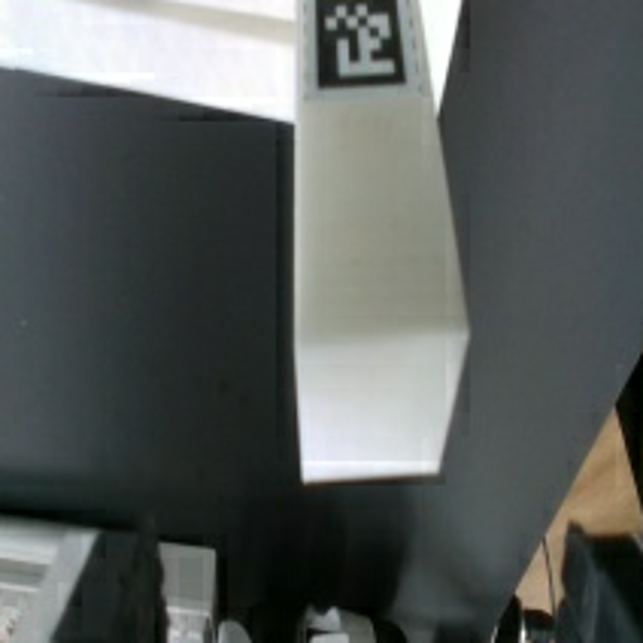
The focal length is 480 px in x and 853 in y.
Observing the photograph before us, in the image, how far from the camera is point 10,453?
1.236 ft

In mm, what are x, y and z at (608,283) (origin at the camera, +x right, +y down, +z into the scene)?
(169, -13, 280)

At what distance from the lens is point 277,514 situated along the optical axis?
1.335 ft

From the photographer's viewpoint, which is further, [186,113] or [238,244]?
[238,244]

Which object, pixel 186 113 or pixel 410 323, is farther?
pixel 186 113

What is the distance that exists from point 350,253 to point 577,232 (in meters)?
0.22

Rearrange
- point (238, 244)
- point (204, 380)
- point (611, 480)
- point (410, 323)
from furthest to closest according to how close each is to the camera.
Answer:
point (611, 480) > point (204, 380) > point (238, 244) > point (410, 323)

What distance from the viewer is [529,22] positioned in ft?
0.70

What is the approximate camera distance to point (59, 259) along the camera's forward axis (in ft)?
0.94

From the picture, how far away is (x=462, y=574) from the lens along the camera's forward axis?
44.6 centimetres

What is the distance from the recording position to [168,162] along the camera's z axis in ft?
0.83

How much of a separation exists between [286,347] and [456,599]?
0.855 ft

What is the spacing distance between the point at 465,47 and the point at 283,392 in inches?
7.05

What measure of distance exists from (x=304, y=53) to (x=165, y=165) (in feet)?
0.52

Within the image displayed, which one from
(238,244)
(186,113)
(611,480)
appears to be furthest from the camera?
(611,480)

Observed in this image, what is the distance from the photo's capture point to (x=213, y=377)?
0.33m

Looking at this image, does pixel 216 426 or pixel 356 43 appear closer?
pixel 356 43

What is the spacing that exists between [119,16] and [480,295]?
0.687 feet

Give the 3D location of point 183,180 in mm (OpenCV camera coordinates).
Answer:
(-74, -42, 257)

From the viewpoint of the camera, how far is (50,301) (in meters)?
0.30

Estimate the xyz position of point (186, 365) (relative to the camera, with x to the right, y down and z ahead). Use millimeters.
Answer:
(-91, 17, 325)

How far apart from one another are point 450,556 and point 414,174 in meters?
0.37

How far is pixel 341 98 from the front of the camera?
10.8 centimetres
